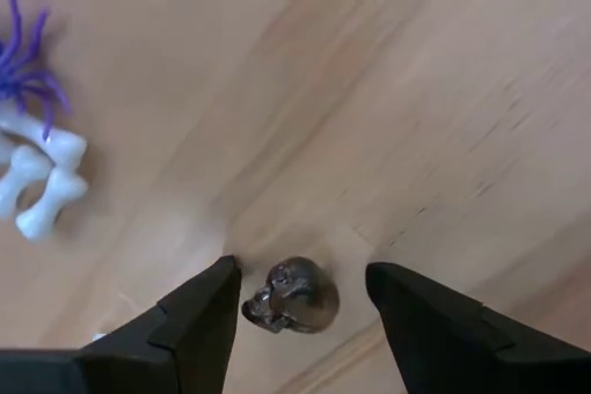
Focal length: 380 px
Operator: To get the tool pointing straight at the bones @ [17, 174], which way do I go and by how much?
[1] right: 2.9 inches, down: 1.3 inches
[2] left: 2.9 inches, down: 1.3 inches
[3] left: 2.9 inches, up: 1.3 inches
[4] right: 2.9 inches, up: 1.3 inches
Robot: 3
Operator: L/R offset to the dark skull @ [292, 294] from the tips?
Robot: left: 0.3 inches
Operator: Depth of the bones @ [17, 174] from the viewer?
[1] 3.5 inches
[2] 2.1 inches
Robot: 1
